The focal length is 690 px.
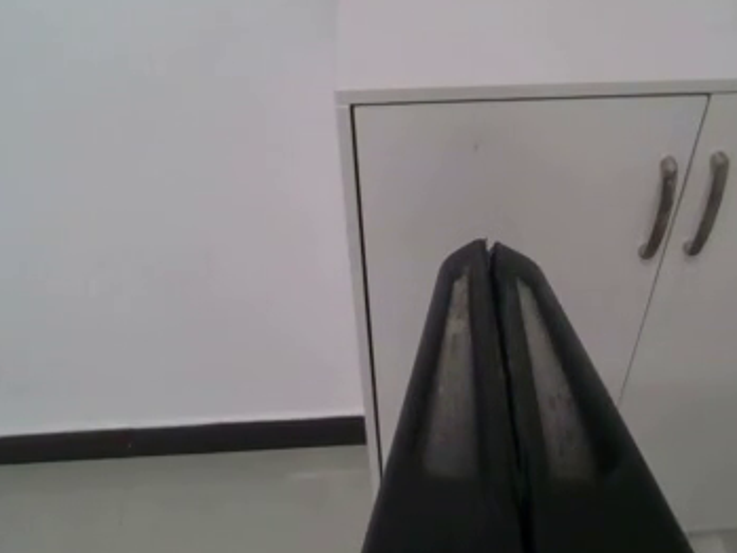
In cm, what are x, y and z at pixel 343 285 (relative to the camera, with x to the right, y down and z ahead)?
(-3.1, 1.2, 91.1)

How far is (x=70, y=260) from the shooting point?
88.0 centimetres

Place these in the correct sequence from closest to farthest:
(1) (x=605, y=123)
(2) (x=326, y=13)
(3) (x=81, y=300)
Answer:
(1) (x=605, y=123)
(2) (x=326, y=13)
(3) (x=81, y=300)

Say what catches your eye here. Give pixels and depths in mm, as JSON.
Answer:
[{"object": "cabinet", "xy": [647, 13], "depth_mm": 517}]

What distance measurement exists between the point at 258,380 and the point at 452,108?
682mm

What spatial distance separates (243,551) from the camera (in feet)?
3.35

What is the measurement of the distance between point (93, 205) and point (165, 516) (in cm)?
50.5

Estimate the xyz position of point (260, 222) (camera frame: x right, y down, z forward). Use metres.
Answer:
(-0.126, -0.064, 0.844)

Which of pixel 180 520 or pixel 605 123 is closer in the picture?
pixel 605 123

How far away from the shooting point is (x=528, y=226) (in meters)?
0.51

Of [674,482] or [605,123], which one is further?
[674,482]

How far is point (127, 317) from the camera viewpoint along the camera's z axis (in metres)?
0.94

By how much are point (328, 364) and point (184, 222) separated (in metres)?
0.30

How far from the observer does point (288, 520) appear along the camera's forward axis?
3.449 ft

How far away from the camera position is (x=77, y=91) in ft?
2.42

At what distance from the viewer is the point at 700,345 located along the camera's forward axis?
61.5 centimetres

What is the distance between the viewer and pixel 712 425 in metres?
0.70

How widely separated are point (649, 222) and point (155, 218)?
568 mm
